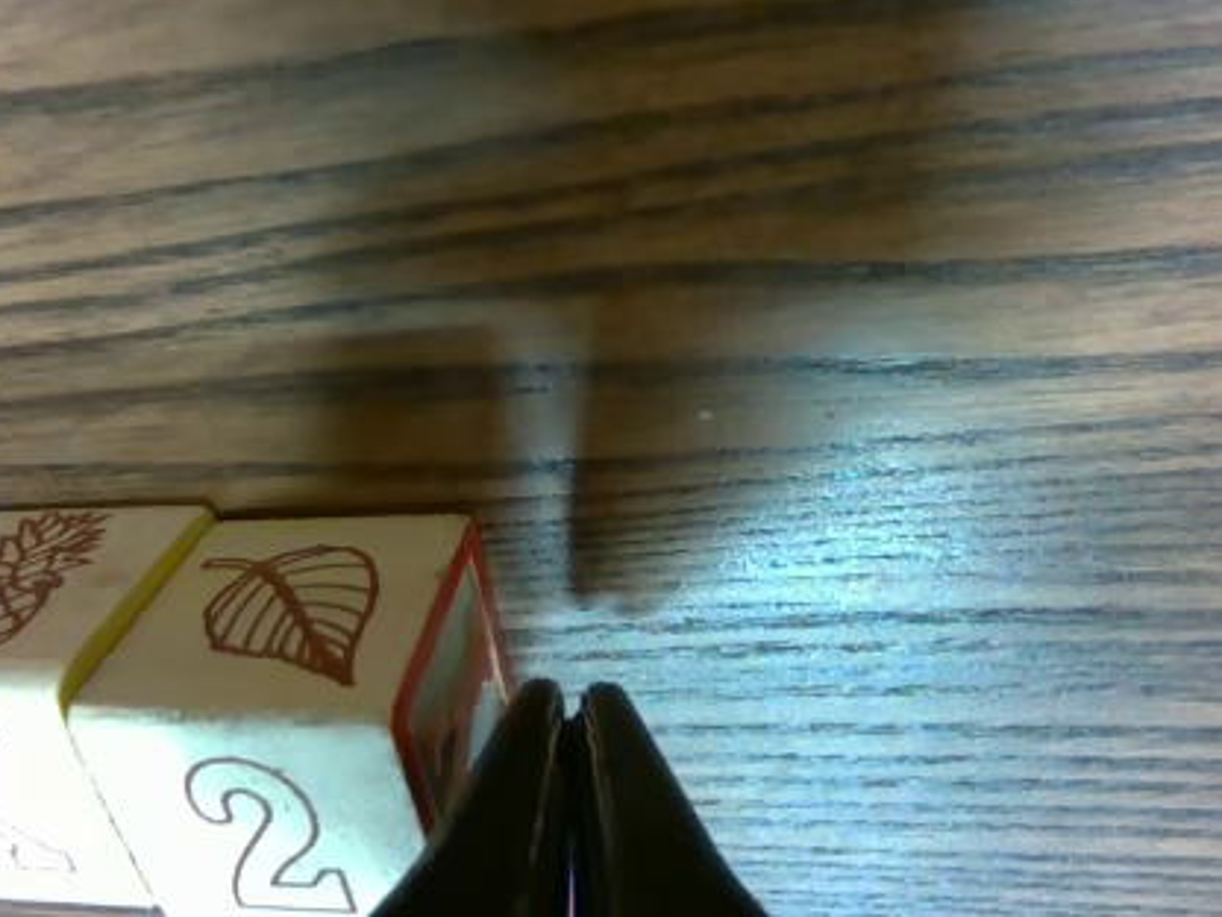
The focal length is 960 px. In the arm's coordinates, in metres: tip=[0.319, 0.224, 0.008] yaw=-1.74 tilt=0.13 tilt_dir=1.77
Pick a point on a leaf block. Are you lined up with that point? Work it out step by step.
Leaf block: pixel (309, 630)
Where the gripper would land: (582, 634)
Error right in the picture: about -0.023 m
Error up in the picture: about 0.014 m
Picture right, in the arm's axes = (cos(yaw), sin(yaw)) = (cos(-1.74), sin(-1.74)) = (-0.168, -0.986)
Picture up, in the arm's axes = (-sin(yaw), cos(yaw)) = (0.986, -0.168)
Move = error right * picture right + error up * picture up = -0.023 * (-0.168, -0.986) + 0.014 * (0.986, -0.168) = (0.018, 0.020) m
Goal = tip + move = (0.319, 0.224) + (0.018, 0.020) = (0.337, 0.244) m
Length of the move = sqrt(0.018^2 + 0.020^2) = 0.027 m
Lined up (within 0.02 m)? 0.027 >= 0.02, so no
